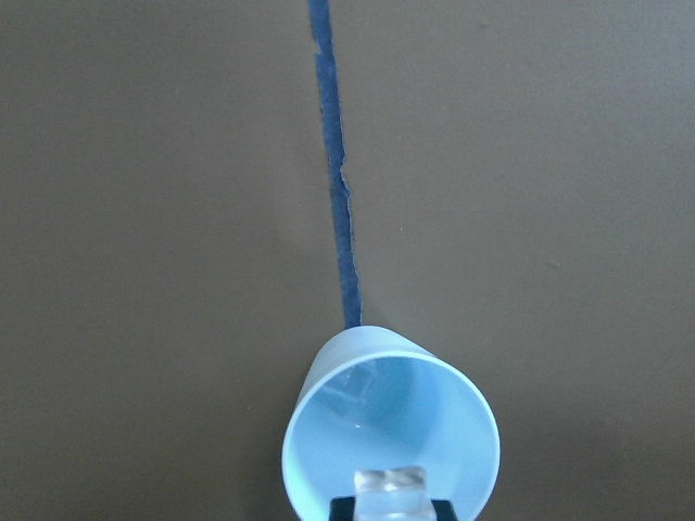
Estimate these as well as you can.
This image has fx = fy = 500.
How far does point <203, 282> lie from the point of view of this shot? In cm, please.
24.7
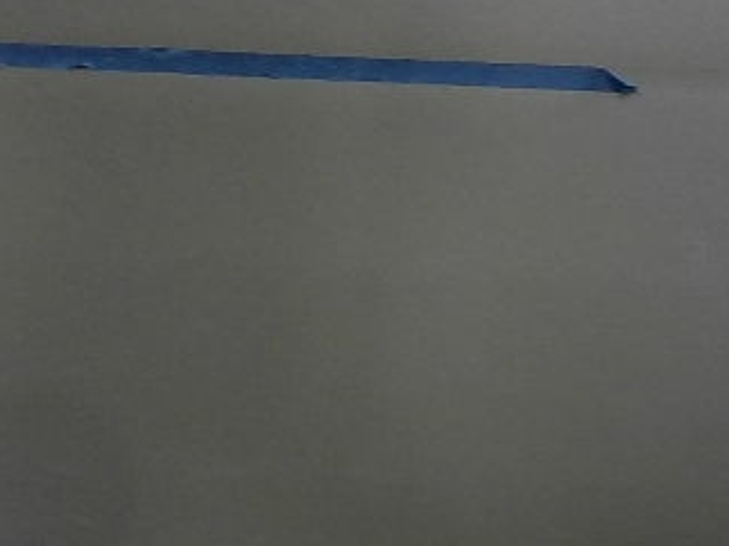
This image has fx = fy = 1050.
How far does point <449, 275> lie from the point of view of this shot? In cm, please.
41.6
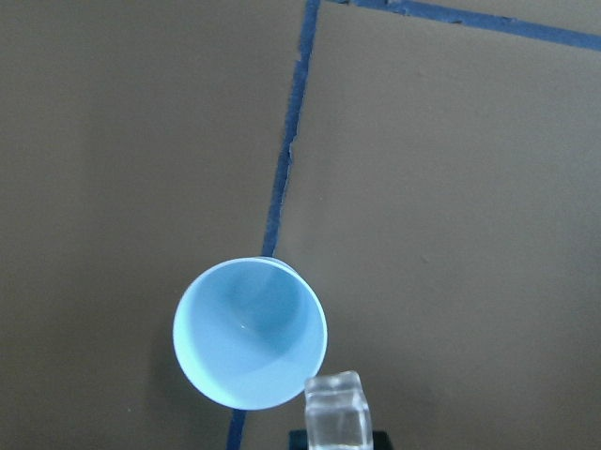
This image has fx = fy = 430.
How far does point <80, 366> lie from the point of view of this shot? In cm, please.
30.3
